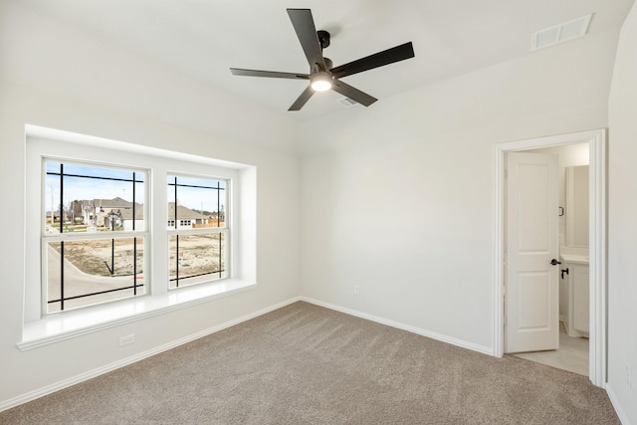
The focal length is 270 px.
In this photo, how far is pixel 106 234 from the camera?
294 centimetres

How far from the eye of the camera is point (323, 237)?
4.39 metres

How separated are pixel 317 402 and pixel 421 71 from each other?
3010mm

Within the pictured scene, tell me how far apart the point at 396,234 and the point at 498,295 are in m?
1.27

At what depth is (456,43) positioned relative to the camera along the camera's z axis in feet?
7.12

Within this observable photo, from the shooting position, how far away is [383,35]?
2.12 meters

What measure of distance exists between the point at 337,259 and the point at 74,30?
367 centimetres

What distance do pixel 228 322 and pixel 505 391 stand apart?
3.03m

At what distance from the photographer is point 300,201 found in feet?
15.4

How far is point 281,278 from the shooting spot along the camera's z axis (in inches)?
172

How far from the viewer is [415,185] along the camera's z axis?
342 cm

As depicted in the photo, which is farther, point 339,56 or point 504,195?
point 504,195

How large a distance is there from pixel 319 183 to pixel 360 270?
1.50 meters

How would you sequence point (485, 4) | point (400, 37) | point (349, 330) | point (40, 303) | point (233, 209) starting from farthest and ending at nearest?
point (233, 209) > point (349, 330) > point (40, 303) > point (400, 37) > point (485, 4)

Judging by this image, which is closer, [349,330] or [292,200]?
[349,330]

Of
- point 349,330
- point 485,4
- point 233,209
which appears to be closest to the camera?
point 485,4

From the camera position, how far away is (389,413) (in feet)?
6.66

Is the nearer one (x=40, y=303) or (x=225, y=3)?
(x=225, y=3)

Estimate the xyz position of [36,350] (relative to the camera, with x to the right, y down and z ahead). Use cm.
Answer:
(-225, 110, 218)

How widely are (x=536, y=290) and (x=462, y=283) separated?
74cm

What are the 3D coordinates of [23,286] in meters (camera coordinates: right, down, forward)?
(-2.30, 0.57, 2.13)

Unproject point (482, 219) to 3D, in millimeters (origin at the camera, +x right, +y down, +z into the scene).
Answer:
(1759, 75, 2934)

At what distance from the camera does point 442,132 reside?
3.16 metres
